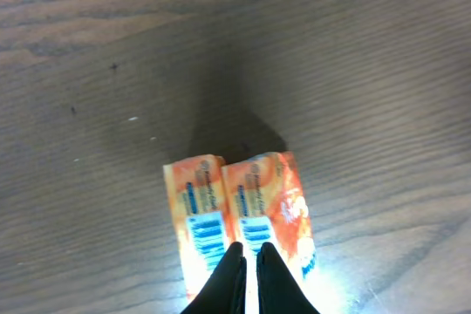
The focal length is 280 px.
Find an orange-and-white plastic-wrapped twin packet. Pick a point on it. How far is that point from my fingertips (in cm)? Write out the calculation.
Where the fingertips would meet: at (245, 257), depth ≈ 9.5 cm
Orange-and-white plastic-wrapped twin packet: at (191, 174), depth ≈ 12.7 cm
Ahead = object depth - fingertip depth = 12.7 - 9.5 = 3.2 cm
Right of the fingertips ≈ -2.5 cm
Down from the fingertips ≈ -2.6 cm
Distance = √(ahead² + right² + down²) = √(3.2² + (-2.5)² + (-2.6)²) = 4.8 cm
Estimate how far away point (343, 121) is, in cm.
18.2
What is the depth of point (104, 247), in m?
0.18
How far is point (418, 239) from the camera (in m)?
0.18
